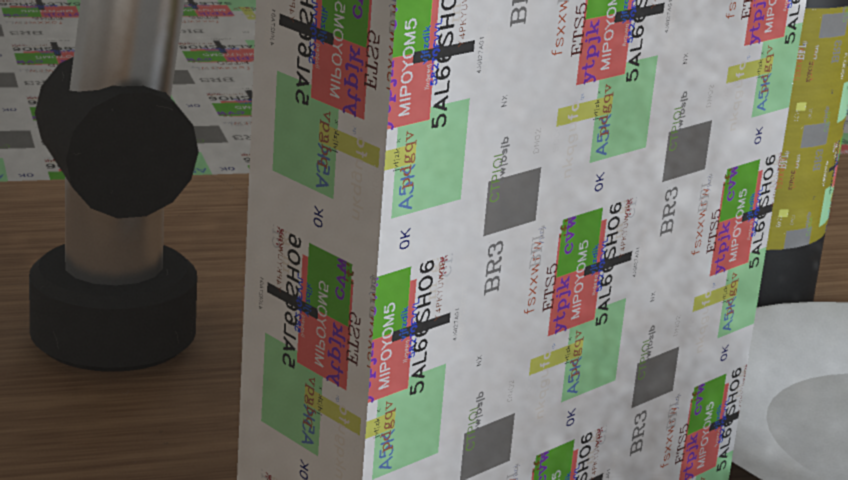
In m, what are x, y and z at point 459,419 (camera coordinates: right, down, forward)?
(0.011, 0.055, 0.539)

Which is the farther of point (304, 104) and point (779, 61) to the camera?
point (779, 61)

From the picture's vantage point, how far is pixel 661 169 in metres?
0.570

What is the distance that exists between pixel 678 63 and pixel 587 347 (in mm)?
97

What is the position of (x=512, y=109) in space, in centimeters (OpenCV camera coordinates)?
(2.6, -3.8, 50.8)

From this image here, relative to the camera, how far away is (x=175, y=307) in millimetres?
740

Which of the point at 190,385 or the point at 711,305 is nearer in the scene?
the point at 711,305

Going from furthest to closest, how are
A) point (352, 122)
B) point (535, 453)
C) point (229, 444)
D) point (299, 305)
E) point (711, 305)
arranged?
1. point (229, 444)
2. point (711, 305)
3. point (535, 453)
4. point (299, 305)
5. point (352, 122)

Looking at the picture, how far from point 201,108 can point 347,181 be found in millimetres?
3123

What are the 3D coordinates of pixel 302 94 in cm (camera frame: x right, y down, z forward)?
(-3.4, -4.1, 49.8)

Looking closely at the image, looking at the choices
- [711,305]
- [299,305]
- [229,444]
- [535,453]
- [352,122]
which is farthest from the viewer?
[229,444]

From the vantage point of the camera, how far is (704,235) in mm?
601

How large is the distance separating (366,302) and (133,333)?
10.11 inches

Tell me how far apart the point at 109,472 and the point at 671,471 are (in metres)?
0.210

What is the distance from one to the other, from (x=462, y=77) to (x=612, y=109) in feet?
0.233

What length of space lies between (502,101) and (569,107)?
3.1 centimetres

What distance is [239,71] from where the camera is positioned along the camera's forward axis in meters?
3.824

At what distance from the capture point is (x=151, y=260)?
2.434 ft

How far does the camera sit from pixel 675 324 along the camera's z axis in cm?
60.7

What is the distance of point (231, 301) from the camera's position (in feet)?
2.667

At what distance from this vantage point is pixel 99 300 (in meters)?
0.725

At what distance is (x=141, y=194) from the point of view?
0.715m

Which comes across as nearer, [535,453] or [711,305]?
[535,453]
